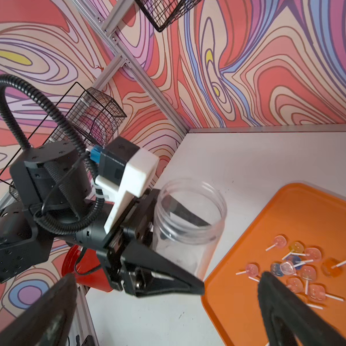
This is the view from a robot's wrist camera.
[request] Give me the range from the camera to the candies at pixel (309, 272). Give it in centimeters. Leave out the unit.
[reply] 32.7
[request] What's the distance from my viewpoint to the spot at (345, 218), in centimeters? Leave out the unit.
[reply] 33.7
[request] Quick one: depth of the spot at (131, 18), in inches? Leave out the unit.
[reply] 23.0
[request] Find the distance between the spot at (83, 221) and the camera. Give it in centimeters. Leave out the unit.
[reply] 20.7
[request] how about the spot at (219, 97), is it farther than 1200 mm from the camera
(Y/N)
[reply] N
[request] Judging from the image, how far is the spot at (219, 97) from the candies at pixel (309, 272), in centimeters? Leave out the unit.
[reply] 49.5
